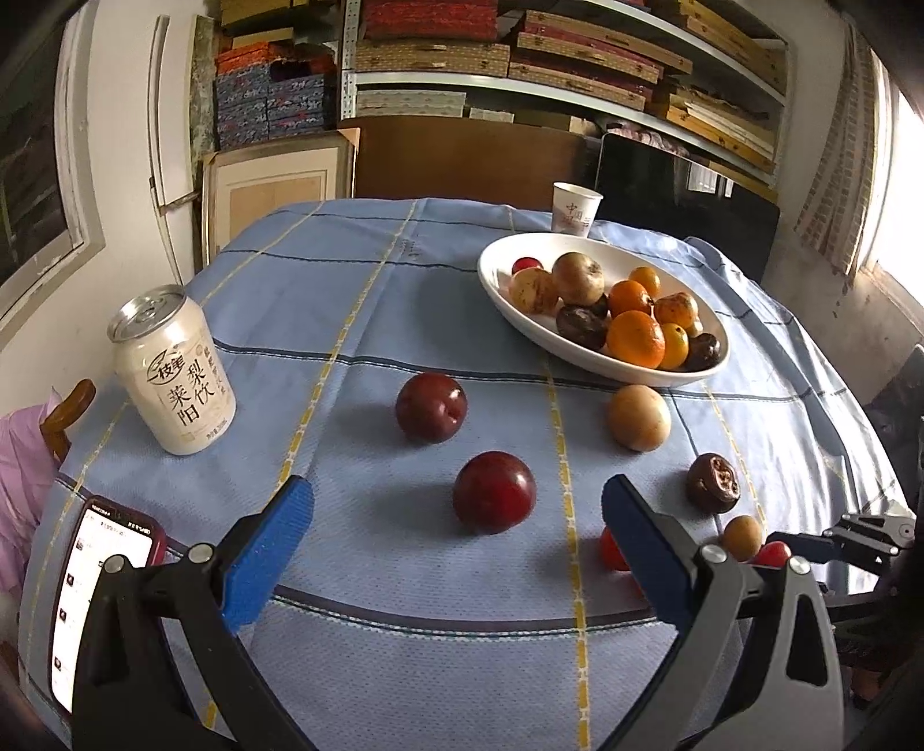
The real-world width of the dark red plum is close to 4.0 centimeters.
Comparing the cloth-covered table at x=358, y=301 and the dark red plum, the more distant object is the cloth-covered table.
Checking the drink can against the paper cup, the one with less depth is the drink can.
